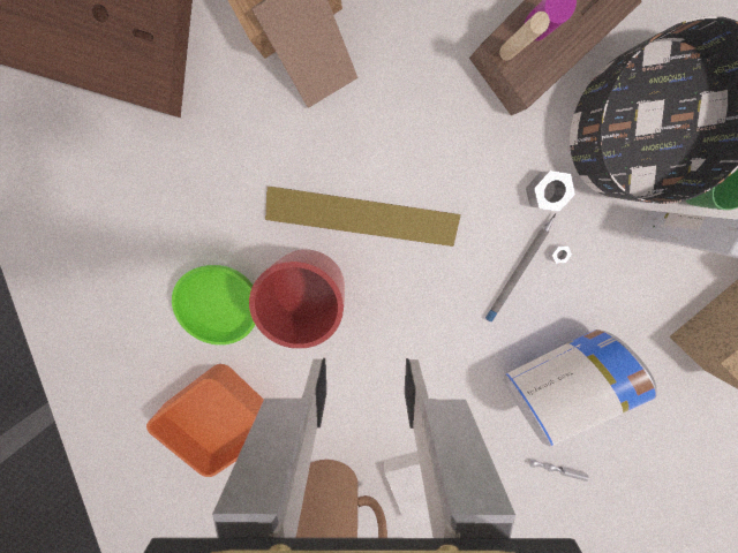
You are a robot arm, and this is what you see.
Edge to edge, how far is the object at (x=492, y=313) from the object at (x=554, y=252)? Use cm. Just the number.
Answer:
1.4
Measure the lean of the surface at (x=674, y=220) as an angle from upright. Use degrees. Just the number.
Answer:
0
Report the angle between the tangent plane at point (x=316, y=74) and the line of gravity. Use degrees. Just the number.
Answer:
52
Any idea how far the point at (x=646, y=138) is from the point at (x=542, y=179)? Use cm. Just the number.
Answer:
9.8
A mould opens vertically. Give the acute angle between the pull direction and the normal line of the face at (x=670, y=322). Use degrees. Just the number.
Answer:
0
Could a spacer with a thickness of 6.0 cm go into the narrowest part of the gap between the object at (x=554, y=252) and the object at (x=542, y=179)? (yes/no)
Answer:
No
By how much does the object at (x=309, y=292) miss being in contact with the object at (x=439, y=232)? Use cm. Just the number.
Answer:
2.3
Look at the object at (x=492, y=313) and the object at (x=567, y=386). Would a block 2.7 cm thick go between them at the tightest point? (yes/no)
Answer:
Yes
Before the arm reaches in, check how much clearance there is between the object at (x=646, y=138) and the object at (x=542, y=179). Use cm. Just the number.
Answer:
1.4
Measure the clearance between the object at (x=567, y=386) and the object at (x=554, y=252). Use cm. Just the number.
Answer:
7.6
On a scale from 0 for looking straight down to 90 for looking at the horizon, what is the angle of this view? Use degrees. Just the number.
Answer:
17
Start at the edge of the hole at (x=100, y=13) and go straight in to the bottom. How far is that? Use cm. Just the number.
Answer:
0.6
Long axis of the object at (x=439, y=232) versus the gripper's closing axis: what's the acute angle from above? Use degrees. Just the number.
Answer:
8
